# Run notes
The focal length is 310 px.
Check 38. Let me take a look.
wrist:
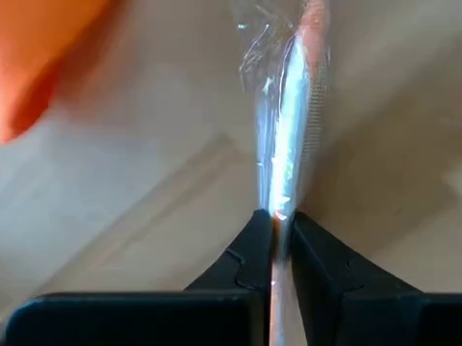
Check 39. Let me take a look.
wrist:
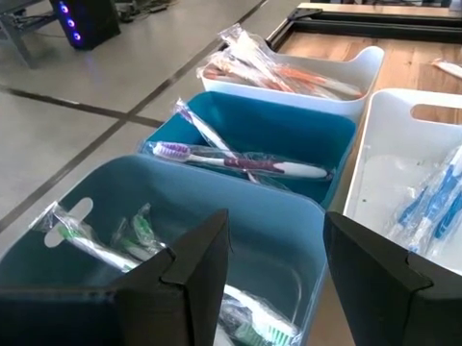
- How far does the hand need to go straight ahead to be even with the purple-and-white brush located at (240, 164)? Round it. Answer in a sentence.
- In the gripper's forward direction, the gap from the tips to the purple-and-white brush located at (240, 164) measures 0.19 m.
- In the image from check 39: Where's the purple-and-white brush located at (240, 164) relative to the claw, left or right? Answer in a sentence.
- Compared with the jaws, the purple-and-white brush located at (240, 164) is off to the left.
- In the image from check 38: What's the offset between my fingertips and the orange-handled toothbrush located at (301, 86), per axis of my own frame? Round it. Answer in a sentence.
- To land the fingertips on the orange-handled toothbrush located at (301, 86), translate the gripper 0.01 m to the right, 0.05 m up and 0.00 m back.
